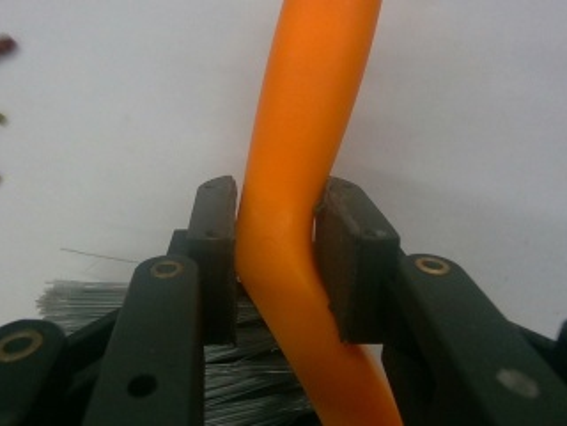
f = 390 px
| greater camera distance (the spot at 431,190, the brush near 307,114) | the spot at 431,190 |
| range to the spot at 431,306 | 6.5 cm |
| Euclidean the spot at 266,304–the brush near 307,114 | 4.4 cm |
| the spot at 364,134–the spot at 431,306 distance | 8.5 cm |
